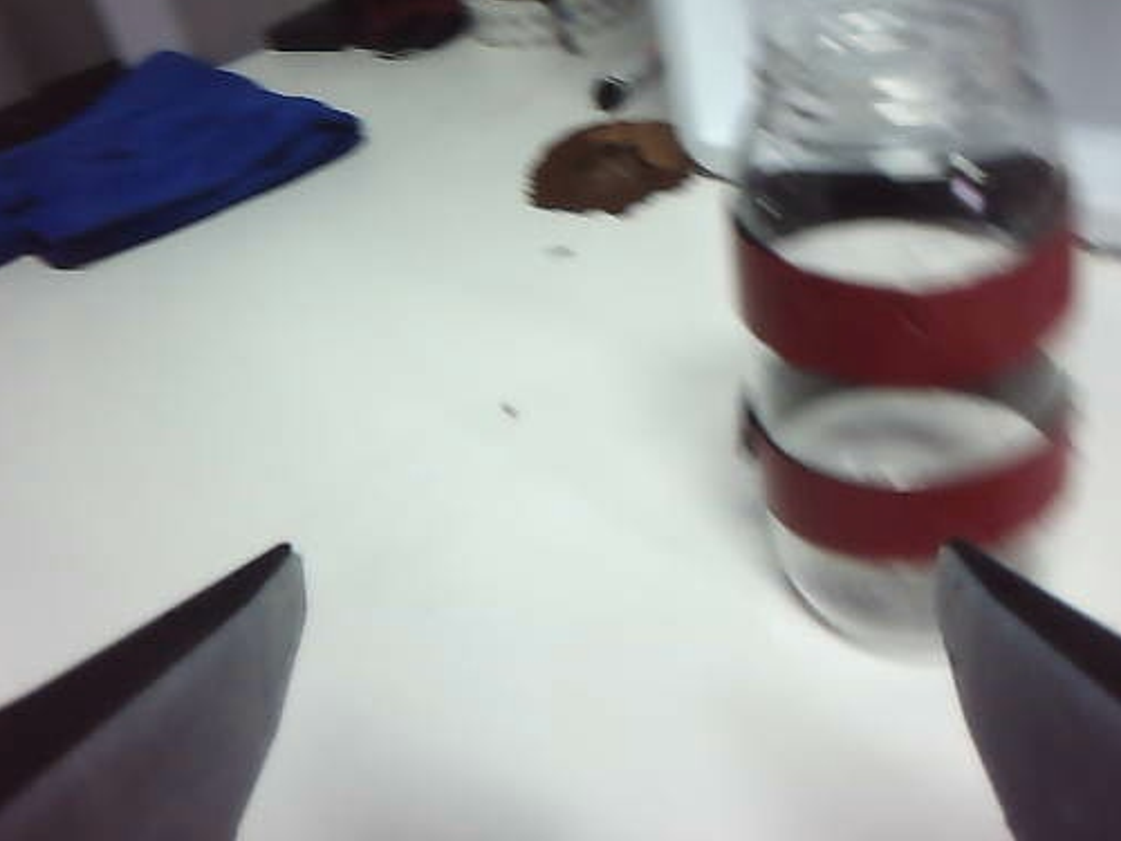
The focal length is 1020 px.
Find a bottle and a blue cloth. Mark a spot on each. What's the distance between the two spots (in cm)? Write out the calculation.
Bottle: pixel (904, 200), depth ≈ 16.8 cm
Blue cloth: pixel (187, 140), depth ≈ 52.8 cm
Difference across the image ≈ 27.1 cm
Depth difference = 52.8 - 16.8 = 36.0 cm
Total distance = √(difference across the image² + depth difference²) = √(27.1² + 36.0²) = 45.1 cm
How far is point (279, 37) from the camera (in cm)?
75.5
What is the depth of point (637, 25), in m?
0.648
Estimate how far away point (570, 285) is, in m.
0.380
